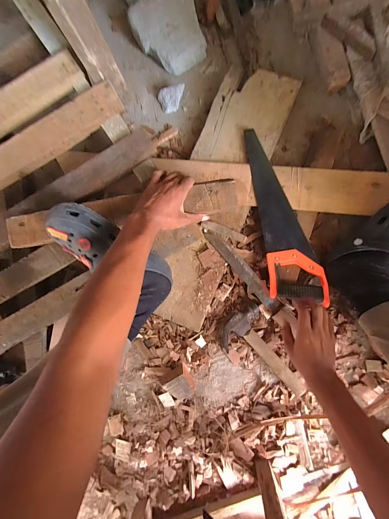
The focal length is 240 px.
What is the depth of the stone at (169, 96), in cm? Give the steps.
Edge pixels: (171, 85), (171, 114)
True size ≈ 7.6 cm
Size in the image = 114 − 85 = 29 px
Depth = focal length × true size ÷ size in the image = 240 × 7.6 ÷ 29 = 62.9 cm
